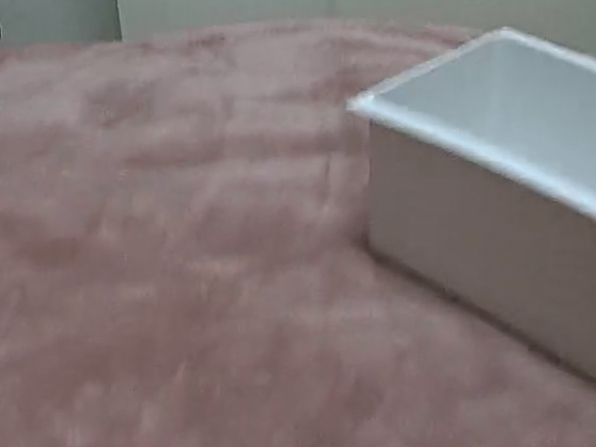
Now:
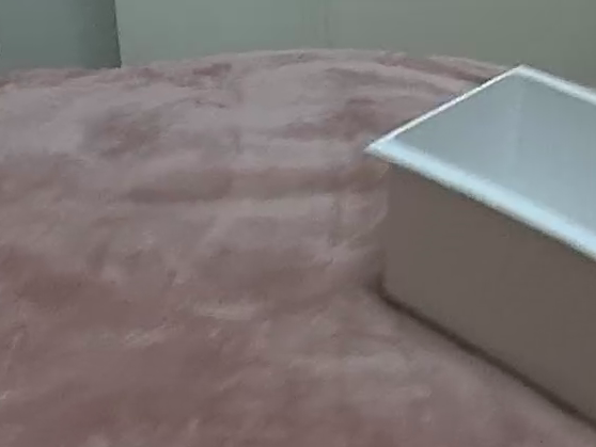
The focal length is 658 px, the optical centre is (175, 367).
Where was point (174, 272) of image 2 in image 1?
[166, 232]
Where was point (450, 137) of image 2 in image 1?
[432, 96]
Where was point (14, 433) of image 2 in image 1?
[11, 384]
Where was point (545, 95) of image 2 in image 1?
[528, 57]
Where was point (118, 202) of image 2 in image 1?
[113, 167]
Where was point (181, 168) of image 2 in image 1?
[174, 134]
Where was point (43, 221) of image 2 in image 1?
[41, 187]
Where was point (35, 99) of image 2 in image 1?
[34, 73]
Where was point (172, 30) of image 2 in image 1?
[172, 5]
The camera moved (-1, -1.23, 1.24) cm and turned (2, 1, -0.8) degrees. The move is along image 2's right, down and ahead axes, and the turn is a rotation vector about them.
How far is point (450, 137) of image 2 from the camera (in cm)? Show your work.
In image 1: (432, 96)
Lens distortion: too large to triangulate
Estimated depth ≈ 32.9 cm
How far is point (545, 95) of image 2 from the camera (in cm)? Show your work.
In image 1: (528, 57)
Lens distortion: too large to triangulate
Estimated depth ≈ 34.5 cm
